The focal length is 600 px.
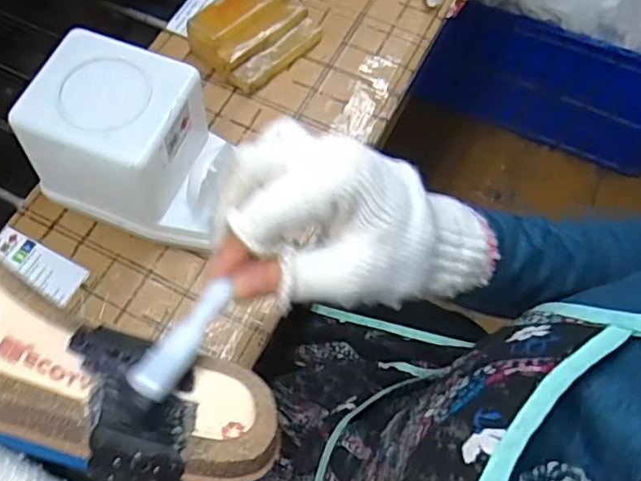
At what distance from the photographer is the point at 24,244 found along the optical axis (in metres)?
0.46

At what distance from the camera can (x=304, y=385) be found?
1.702 ft

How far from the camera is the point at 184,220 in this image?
449 mm

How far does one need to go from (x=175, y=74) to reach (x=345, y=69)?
202 mm

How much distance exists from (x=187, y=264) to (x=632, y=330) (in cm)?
31.5

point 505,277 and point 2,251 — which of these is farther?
point 2,251

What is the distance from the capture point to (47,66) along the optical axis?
40.9cm

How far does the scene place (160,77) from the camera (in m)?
0.42

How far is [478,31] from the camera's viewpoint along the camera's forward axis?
1370mm

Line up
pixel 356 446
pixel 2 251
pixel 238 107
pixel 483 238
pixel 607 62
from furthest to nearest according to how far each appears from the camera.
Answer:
pixel 607 62, pixel 238 107, pixel 2 251, pixel 356 446, pixel 483 238

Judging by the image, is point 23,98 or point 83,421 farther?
point 23,98

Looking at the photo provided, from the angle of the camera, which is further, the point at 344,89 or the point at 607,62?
the point at 607,62

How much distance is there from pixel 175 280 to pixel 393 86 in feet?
0.89

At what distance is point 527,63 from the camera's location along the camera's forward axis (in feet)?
4.67

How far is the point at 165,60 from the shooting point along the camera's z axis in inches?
16.66

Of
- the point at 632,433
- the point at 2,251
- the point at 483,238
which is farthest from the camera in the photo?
the point at 2,251

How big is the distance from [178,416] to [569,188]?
1.48m

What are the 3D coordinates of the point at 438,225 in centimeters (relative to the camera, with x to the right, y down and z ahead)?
(5.4, -0.7, 30.5)

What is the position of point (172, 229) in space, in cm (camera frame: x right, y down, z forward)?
(-11.5, -0.9, 45.0)

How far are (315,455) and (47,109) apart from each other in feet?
0.99

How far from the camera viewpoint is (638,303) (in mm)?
250

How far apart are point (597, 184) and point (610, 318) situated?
4.670 feet

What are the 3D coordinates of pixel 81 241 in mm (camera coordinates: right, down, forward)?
(-195, 1, 463)
